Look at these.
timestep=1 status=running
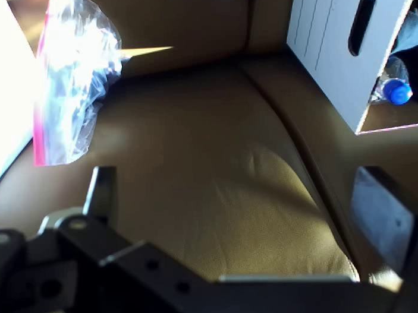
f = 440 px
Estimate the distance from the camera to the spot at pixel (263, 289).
I'd say 9.8 cm.
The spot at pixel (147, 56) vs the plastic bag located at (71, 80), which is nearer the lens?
That would be the plastic bag located at (71, 80).
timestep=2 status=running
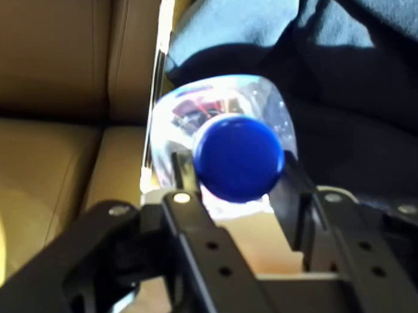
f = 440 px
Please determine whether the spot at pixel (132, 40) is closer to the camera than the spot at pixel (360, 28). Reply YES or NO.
NO
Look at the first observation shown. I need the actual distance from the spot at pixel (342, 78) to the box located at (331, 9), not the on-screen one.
Roughly 10.7 cm in a straight line.
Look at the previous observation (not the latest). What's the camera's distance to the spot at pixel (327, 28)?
About 70.9 cm from the camera.
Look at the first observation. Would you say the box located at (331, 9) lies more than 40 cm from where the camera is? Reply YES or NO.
YES
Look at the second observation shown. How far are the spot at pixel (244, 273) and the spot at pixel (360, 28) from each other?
It comes to 29.3 cm.
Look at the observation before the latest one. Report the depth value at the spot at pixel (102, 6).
About 65.5 cm.
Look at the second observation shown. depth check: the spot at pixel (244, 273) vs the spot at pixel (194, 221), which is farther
The spot at pixel (194, 221) is more distant.
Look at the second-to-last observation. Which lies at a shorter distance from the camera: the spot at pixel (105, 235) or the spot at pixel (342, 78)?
That's the spot at pixel (105, 235).
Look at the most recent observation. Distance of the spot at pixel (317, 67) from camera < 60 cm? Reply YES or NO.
YES
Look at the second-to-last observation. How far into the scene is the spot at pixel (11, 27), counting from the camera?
About 60.1 cm from the camera.
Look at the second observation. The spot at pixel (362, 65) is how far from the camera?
Around 34.5 cm.
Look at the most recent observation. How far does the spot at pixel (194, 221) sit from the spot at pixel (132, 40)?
~45.5 cm
